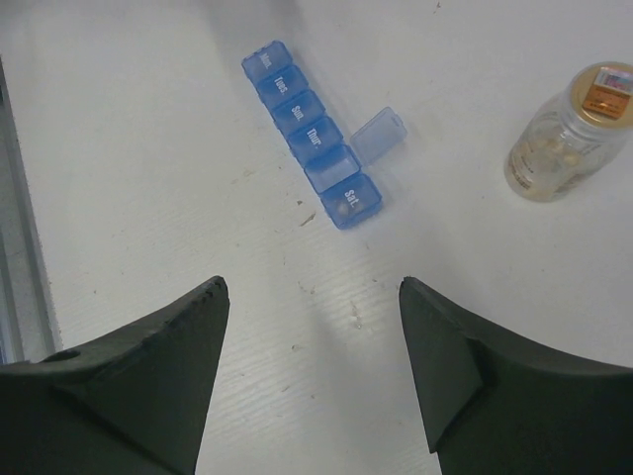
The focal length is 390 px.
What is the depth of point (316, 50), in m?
0.339
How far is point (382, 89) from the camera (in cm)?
31.9
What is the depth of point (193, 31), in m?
0.369
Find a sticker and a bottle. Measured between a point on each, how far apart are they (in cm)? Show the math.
Sticker: pixel (609, 93), depth ≈ 18.9 cm
Bottle: pixel (579, 131), depth ≈ 19.6 cm
Difference across the image ≈ 2.0 cm
Depth difference = 19.6 - 18.9 = 0.7 cm
Distance = √(difference across the image² + depth difference²) = √(2.0² + 0.7²) = 2.1 cm
